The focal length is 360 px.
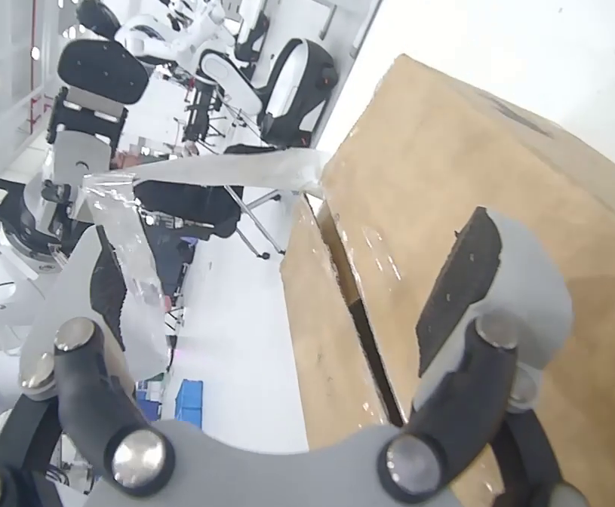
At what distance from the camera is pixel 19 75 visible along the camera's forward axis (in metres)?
5.243

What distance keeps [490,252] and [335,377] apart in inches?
6.86

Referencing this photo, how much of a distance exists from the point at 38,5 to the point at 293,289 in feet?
25.045

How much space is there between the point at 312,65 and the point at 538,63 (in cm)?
205.3

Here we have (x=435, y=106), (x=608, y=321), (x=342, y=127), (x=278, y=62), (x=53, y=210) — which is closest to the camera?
(x=608, y=321)

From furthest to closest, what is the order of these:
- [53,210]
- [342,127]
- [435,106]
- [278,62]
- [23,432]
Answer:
[278,62] → [342,127] → [53,210] → [435,106] → [23,432]

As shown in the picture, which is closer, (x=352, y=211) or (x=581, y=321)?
(x=581, y=321)

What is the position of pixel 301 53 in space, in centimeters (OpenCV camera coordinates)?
(-5.7, -125.7, 216.5)

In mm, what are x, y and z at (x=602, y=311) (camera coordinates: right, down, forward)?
(89, 18, 113)

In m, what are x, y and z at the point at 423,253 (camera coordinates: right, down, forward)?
(0.058, 0.001, 0.191)

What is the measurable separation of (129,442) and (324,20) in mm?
3195

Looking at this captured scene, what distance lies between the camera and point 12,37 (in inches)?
191.63

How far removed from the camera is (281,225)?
8.996 ft

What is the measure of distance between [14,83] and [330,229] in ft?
24.408

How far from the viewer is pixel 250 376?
8.560 ft

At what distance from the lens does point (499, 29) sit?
366mm

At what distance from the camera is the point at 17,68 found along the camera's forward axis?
5177 mm

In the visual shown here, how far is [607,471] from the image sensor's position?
10.4 cm

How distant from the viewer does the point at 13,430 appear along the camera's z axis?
7.0 centimetres

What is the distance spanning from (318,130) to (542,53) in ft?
7.098

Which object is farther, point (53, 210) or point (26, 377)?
point (53, 210)

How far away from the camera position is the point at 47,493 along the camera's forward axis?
0.066m

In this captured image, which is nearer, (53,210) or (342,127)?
(53,210)
